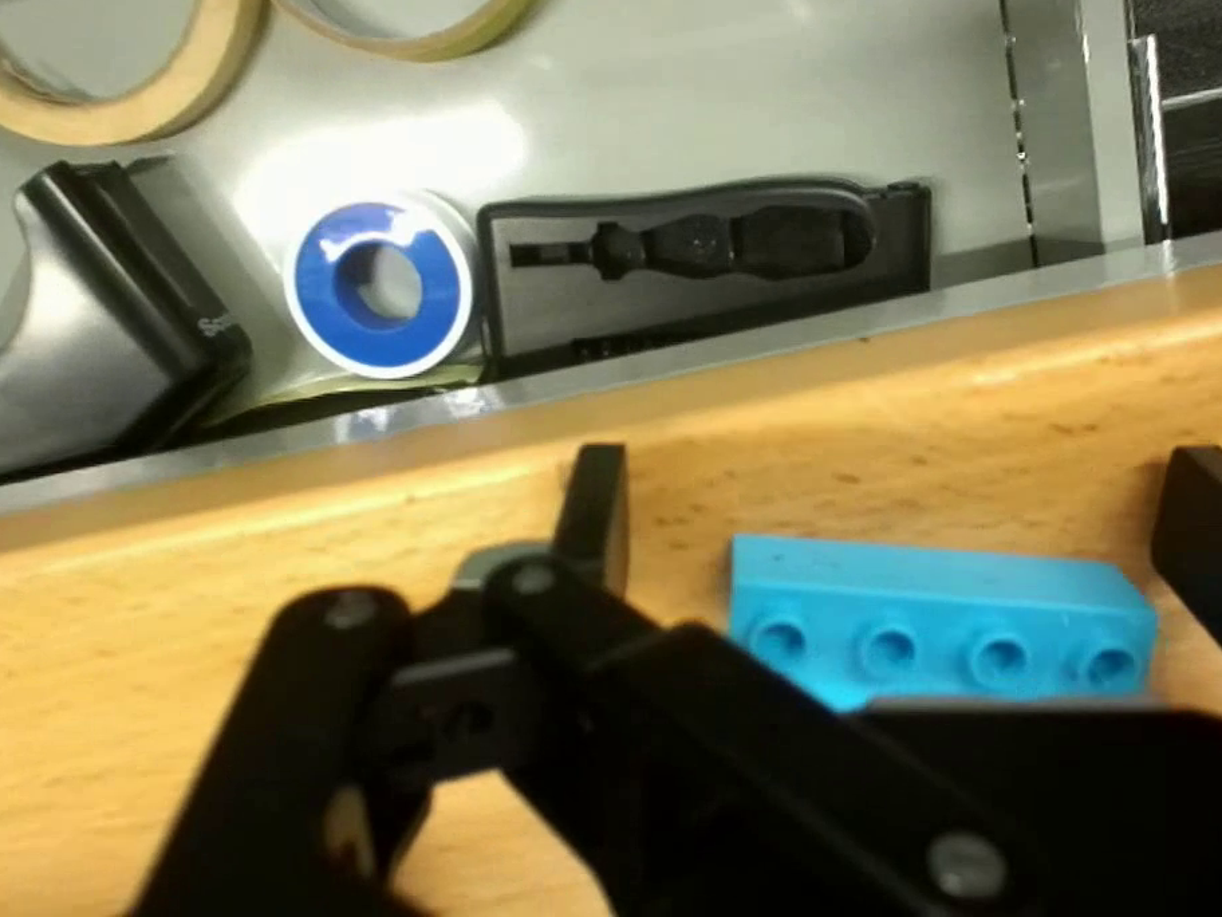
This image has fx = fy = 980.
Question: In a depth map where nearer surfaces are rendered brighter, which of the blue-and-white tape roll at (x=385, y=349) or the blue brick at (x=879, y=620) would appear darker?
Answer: The blue-and-white tape roll.

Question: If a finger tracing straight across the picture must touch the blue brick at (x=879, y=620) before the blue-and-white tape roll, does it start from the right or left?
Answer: Right.

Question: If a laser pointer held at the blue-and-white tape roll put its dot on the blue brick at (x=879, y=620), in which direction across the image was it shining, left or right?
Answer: Right.

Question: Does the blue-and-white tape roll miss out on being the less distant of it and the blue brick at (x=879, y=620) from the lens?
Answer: Yes.

